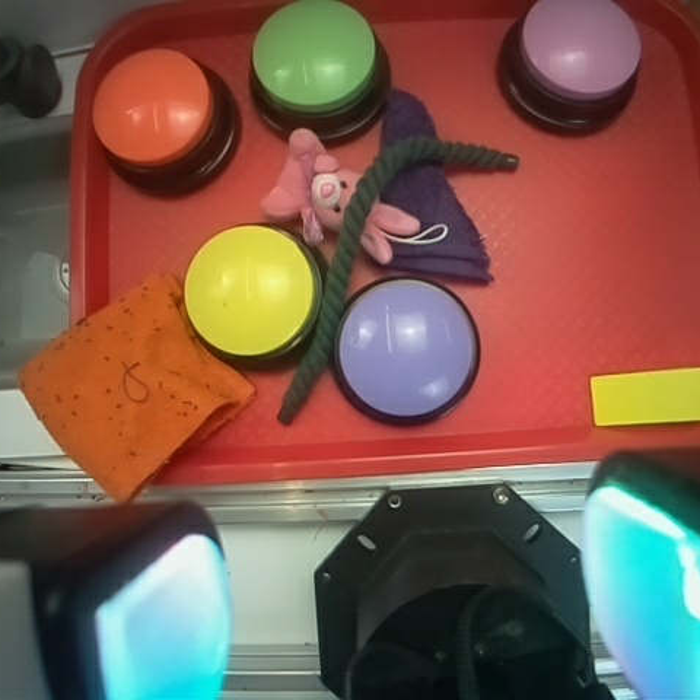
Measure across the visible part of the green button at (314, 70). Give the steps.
Physical size ≈ 8.0 cm
Endpoints: (251, 70), (388, 70)
Apparent size = 388 − 251 = 137 px
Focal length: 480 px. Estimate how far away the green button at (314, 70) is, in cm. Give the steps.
Depth = focal length × physical size / apparent size = 480 × 8.0 / 137 = 28.0 cm
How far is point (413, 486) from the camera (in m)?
0.279
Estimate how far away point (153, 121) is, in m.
0.264
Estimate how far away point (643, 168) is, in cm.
29.8
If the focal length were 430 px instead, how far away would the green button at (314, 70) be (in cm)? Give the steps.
Depth = focal length × physical size / apparent size = 430 × 8.0 / 137 = 25.1 cm
